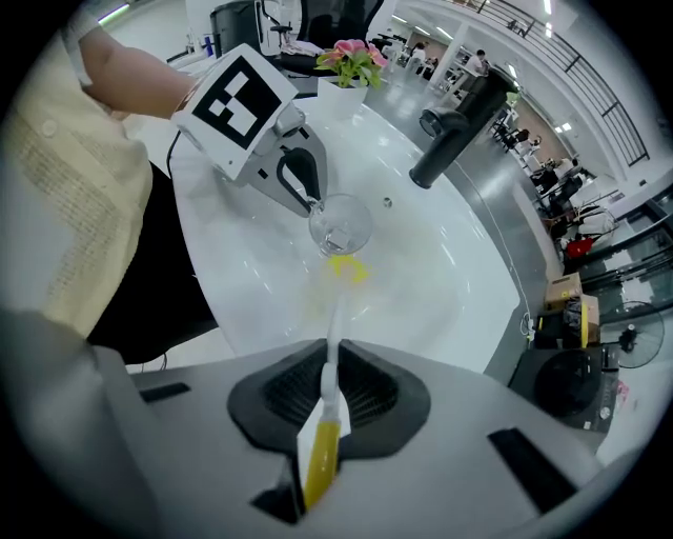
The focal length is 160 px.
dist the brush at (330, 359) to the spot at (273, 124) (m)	0.184
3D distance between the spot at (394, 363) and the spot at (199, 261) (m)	0.202
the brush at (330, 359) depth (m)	0.098
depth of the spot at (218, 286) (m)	0.143
